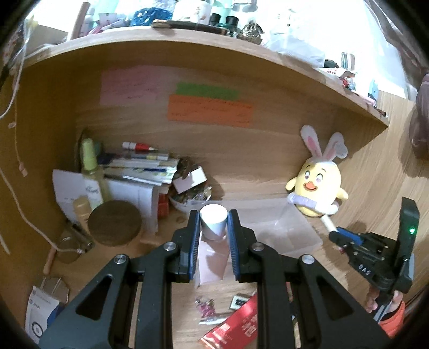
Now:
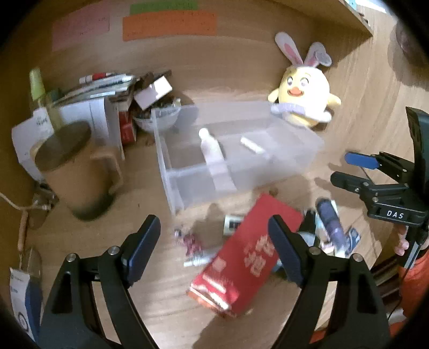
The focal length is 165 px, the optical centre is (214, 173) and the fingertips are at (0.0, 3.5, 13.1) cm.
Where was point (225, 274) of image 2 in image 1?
[227, 333]
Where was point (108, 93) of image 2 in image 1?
[155, 183]
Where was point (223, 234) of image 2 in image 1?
[230, 307]
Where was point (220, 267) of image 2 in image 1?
[225, 328]
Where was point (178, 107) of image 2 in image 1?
[208, 195]
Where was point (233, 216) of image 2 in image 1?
[240, 296]
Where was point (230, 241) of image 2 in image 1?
[235, 313]
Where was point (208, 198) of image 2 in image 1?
[223, 279]
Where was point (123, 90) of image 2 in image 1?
[168, 182]
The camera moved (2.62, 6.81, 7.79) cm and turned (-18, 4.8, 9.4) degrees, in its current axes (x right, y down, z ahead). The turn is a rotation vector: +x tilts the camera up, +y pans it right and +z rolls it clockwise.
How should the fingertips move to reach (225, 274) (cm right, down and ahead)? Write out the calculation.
Same point in image 1: (227, 333)
Lens distortion: too large to triangulate
Estimated depth ≈ 13.2 cm
Right of the camera ≈ 1.0 cm
Down from the camera ≈ 9.3 cm
From the fingertips = (right, down, depth) − fingertips = (1.0, 9.3, 13.2) − (0.0, 3.5, 13.1) = (1.0, 5.8, 0.1) cm
If I closed now, would that point be between the fingertips? no
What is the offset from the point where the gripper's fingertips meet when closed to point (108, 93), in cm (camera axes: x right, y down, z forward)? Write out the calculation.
Same point in image 1: (155, 183)
Lens distortion: too large to triangulate
Estimated depth ≈ 18.6 cm
Right of the camera ≈ -15.8 cm
Down from the camera ≈ -12.0 cm
From the fingertips = (right, down, depth) − fingertips = (-15.8, -12.0, 18.6) − (0.0, 3.5, 13.1) = (-15.8, -15.5, 5.5) cm
If I closed now, would that point be between the fingertips? no
